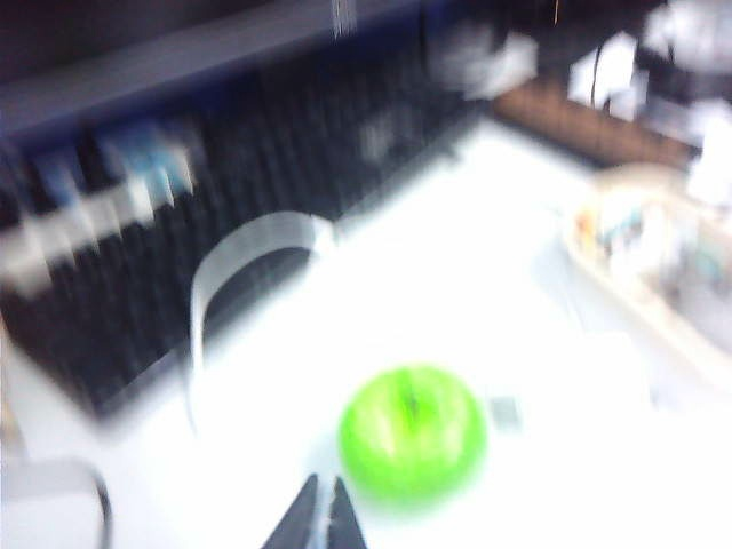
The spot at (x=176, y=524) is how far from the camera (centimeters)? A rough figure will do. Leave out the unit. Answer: 28
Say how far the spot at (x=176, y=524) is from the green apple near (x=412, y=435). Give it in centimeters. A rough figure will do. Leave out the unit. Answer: 15
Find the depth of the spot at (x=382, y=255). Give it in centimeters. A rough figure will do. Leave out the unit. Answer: 42
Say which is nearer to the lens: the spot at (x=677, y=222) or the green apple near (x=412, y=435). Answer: green apple near (x=412, y=435)
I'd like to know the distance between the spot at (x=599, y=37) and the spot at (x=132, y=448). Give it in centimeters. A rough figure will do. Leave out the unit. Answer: 68
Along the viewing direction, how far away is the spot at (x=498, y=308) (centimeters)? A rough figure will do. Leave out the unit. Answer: 38
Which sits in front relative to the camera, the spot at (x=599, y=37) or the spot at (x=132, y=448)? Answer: spot at (x=132, y=448)
